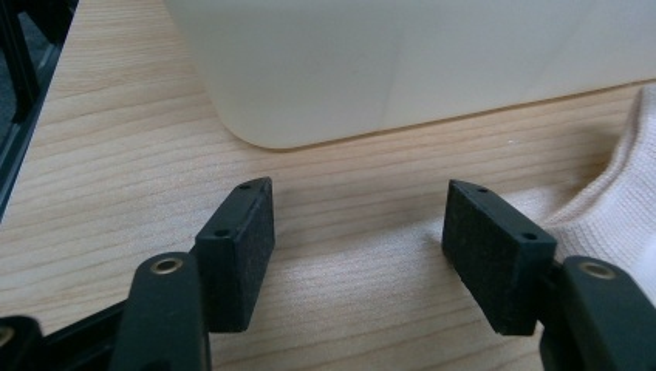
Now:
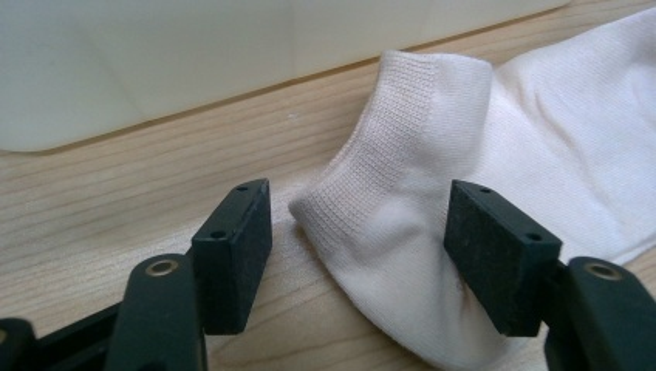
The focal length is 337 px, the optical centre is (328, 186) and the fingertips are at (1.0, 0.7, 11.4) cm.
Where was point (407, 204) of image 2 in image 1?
out of view
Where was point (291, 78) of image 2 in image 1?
[514, 103]
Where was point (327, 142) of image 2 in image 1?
[554, 174]
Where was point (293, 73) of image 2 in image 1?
[519, 98]
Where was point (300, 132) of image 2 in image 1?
[524, 159]
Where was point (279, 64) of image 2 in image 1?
[516, 89]
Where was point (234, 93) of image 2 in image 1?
[461, 113]
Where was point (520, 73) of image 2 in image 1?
out of view
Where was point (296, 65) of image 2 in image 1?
[528, 91]
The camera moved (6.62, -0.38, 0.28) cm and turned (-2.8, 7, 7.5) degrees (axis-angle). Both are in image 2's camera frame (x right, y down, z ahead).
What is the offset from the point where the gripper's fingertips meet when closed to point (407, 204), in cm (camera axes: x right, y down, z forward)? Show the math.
Same point in image 1: out of view, so can't triangulate
Estimated depth ≈ 10.0 cm
Right of the camera = (x - centre x) · depth / focal length = (407 - 328) · 10.0 / 337 = 2.3 cm
Down from the camera = (y - centre y) · depth / focal length = (204 - 186) · 10.0 / 337 = 0.5 cm
From the fingertips = (right, down, depth) - fingertips = (2.3, 0.5, 10.0) - (1.0, 0.7, 11.4) = (1.3, -0.2, -1.4) cm
Is that point where the fingertips would close? yes
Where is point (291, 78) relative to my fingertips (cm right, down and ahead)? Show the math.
Same point in image 1: (514, 103)
Lens distortion: small
With the camera's turn undone = (514, 103) rotated by (2.8, -7, -7.5) degrees = (453, 70)
Shift in x = 453 - 291 = 162 px
Pixels from centre = 453 - 328 = 125 px
Depth = (focal length · move right - pixels from centre · move ahead) / shift = (337 · 6.62 - 125 · 0.28) / 162 = (2230.94 - 35) / 162 = 2195.94 / 162 = 13.6 cm
Right of the camera = (x - centre x) · depth / focal length = (291 - 328) · 13.6 / 337 = -1.5 cm
Down from the camera = (y - centre y) · depth / focal length = (78 - 186) · 13.6 / 337 = -4.4 cm
From the fingertips = (right, down, depth) - fingertips = (-1.5, -4.4, 13.6) - (1.0, 0.7, 11.4) = (-2.5, -5.1, 2.2) cm
Is that point where the fingertips would close? no
